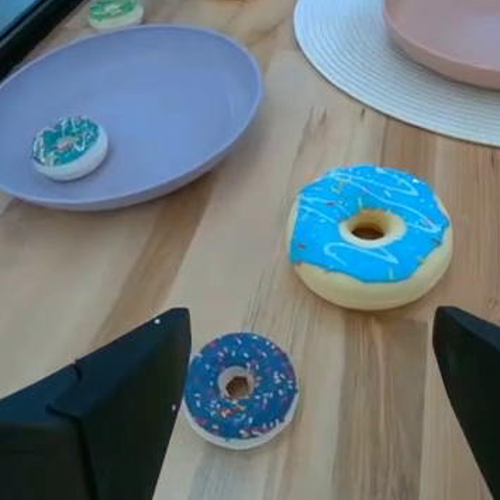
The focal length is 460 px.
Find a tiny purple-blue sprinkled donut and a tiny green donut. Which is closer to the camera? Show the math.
Tiny purple-blue sprinkled donut: pixel (237, 388), depth ~ 19.3 cm
Tiny green donut: pixel (69, 145), depth ~ 28.2 cm
Compare the depths: 19.3 < 28.2
Closer to the camera: tiny purple-blue sprinkled donut
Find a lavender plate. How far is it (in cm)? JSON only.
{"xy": [116, 113], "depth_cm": 32.0}
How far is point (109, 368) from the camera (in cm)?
7.3
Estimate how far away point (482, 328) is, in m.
0.091
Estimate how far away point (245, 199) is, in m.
0.270
